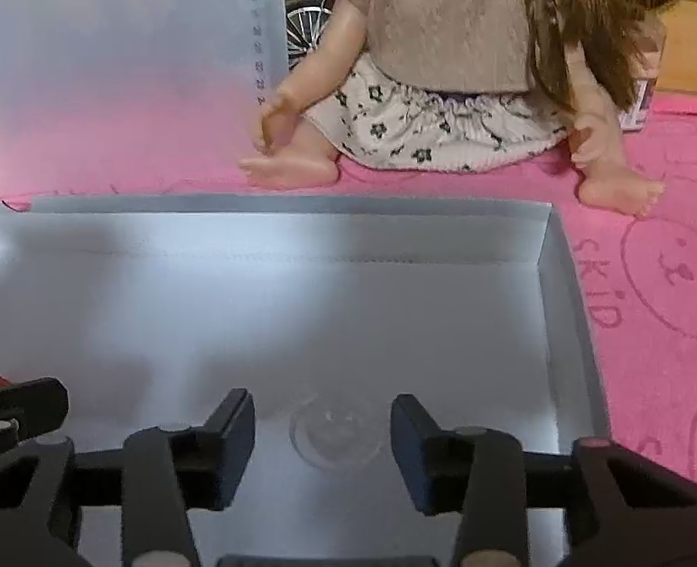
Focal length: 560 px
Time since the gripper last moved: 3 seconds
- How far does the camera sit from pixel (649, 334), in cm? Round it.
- about 21 centimetres
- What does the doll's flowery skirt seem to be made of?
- It seems to be made of soft woven fabric.
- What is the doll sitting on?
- The doll is sitting on a pink cloth with drawings on it.
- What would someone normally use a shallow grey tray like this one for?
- It is normally used for holding small items together in one place.
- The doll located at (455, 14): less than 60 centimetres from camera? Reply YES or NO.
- YES
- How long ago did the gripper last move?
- 3 seconds ago
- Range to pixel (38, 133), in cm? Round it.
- about 31 centimetres
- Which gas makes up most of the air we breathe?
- Nitrogen
